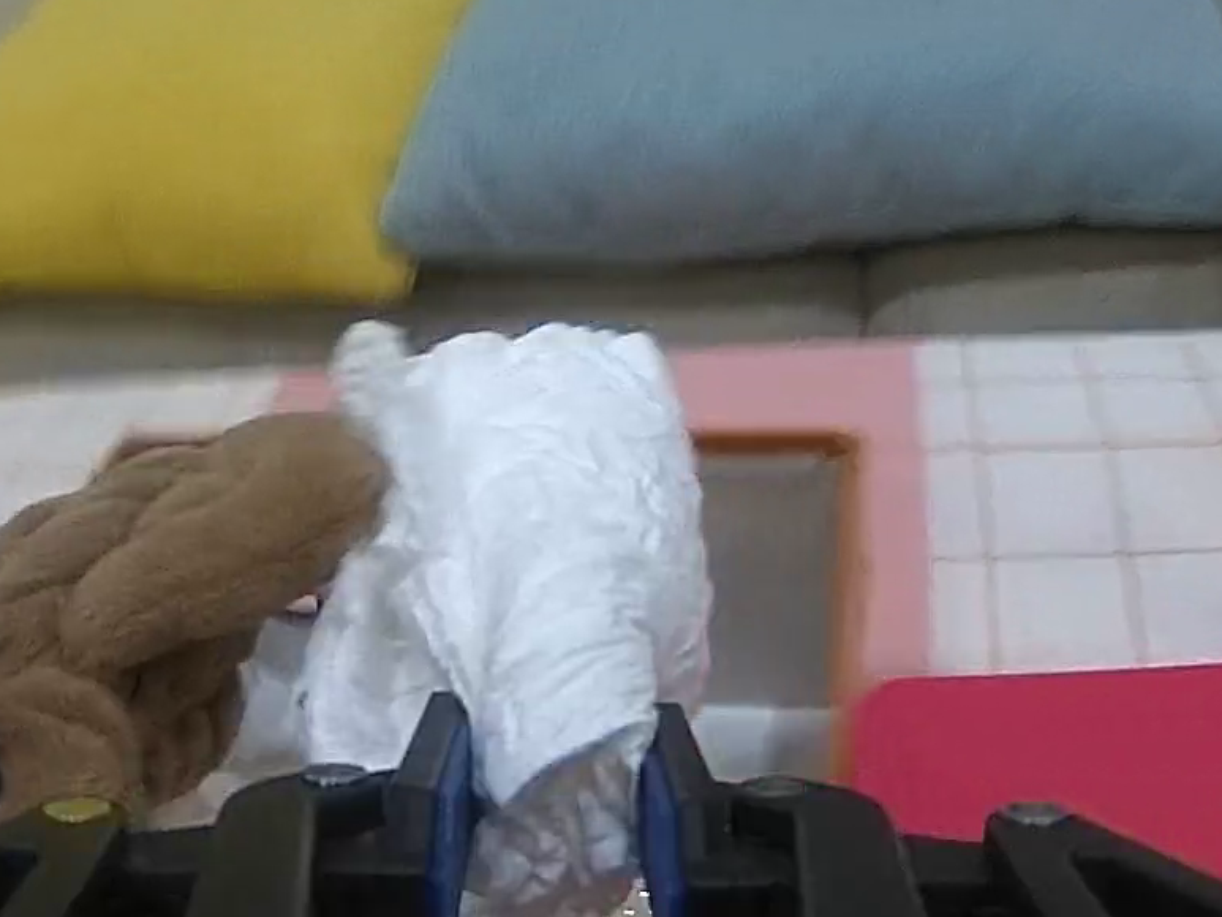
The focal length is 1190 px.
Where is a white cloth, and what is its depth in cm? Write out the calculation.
Location: (528, 573)
Edge pixels: (320, 621), (705, 659)
Size in the image = √((705 - 320)² + (659 - 621)²) = 387 px
Actual size ≈ 5.0 cm
Distance = focal length × actual size / size in the image = 1190 × 5.0 / 387 = 15.4 cm
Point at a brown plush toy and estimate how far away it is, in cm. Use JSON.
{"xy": [98, 630], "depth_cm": 18.3}
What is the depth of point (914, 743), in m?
0.211
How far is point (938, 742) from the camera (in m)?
0.210
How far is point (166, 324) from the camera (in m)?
0.626
